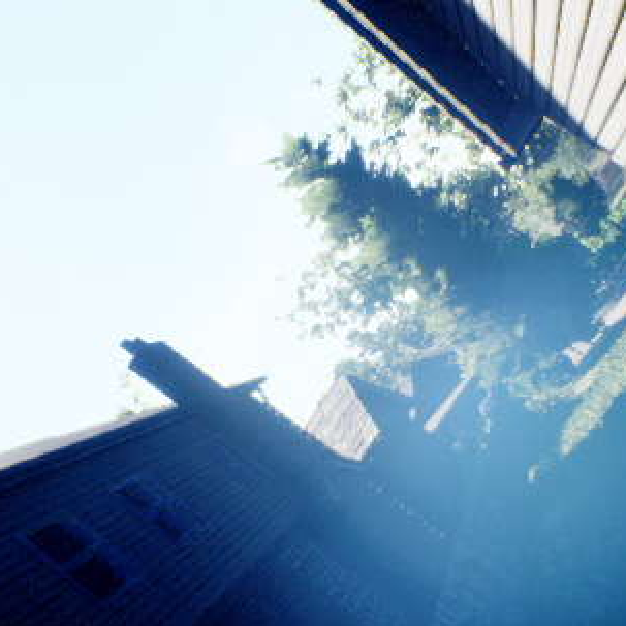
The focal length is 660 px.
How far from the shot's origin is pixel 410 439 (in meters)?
21.9

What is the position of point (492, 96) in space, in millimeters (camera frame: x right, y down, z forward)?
(1646, -1933, 5903)

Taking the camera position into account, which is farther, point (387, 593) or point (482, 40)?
point (387, 593)

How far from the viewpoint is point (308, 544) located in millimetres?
12752

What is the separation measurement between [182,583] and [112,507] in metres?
1.74

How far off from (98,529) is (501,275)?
1800cm

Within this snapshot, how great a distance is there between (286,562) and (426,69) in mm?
9275

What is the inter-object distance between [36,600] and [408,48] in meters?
7.67

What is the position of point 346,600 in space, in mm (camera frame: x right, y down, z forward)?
(648, 5233, 11718)

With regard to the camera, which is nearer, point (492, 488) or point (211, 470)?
point (492, 488)

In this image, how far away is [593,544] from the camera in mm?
7476

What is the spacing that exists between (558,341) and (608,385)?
9796 mm

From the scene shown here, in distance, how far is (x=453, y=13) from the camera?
16.1 ft

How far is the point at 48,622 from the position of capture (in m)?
8.21

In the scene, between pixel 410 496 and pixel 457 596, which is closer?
pixel 457 596

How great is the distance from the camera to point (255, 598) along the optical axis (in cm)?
1051

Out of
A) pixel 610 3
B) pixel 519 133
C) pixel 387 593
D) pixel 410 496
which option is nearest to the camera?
pixel 610 3

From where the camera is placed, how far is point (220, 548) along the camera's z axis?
11.2m

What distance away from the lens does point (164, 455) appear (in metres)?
12.9

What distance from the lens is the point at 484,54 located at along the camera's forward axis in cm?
537

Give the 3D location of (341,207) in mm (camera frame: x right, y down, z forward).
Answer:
(1259, -3935, 25524)

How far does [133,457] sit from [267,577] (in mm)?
3289

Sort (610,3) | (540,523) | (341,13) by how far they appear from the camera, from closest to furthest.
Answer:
1. (610,3)
2. (341,13)
3. (540,523)
